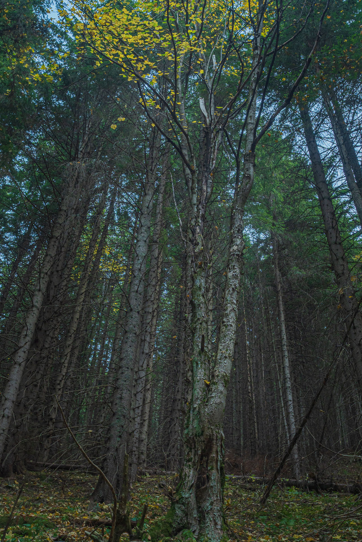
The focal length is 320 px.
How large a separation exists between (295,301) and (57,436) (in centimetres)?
1244

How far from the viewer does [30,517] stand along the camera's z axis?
12.9ft

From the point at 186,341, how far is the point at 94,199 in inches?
241

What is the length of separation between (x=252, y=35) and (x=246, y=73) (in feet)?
6.46

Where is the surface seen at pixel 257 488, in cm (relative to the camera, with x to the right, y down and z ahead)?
(177, 503, 749)

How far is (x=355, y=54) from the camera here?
23.0 feet

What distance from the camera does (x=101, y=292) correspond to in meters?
12.2

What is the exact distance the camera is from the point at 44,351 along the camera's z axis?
8.12 metres

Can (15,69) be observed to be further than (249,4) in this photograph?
Yes

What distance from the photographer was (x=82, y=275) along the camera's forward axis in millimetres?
11281

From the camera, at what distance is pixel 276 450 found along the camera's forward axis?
575 cm

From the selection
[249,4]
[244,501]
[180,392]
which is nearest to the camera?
[249,4]

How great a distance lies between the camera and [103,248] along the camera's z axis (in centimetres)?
966

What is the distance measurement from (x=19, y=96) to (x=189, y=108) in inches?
216

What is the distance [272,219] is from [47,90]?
25.8 ft

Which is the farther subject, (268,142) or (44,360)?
(268,142)

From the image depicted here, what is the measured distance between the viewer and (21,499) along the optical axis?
5012 millimetres

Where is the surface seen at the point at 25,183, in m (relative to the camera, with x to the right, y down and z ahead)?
(-6.15, -3.45, 12.78)

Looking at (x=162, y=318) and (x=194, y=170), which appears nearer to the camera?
(x=194, y=170)

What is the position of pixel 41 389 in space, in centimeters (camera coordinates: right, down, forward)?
(-378, 322, 879)

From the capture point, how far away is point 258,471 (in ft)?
37.1

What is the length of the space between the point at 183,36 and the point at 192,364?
19.9 feet

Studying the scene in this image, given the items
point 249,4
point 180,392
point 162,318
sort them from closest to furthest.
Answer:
point 249,4 → point 180,392 → point 162,318
